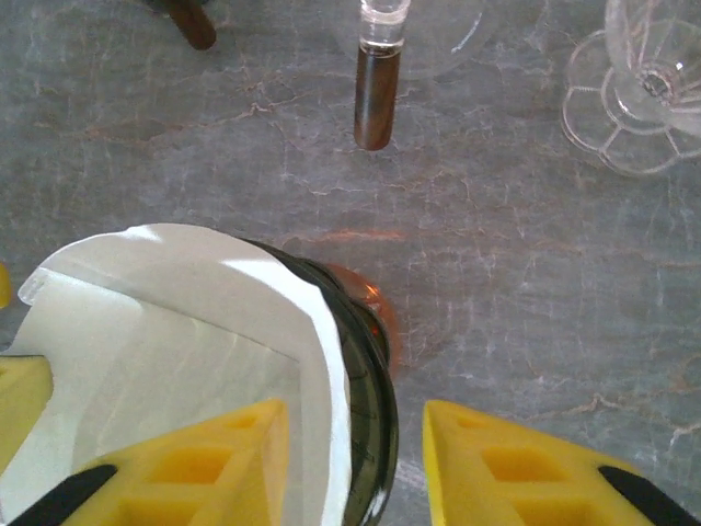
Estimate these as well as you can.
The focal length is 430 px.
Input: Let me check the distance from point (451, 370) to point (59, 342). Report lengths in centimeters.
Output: 21.5
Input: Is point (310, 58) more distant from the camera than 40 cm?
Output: no
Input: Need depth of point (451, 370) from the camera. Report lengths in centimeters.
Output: 26.9
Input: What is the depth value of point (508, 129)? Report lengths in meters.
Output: 0.272
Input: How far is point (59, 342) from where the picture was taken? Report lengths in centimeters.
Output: 11.1
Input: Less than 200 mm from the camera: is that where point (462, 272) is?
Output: no
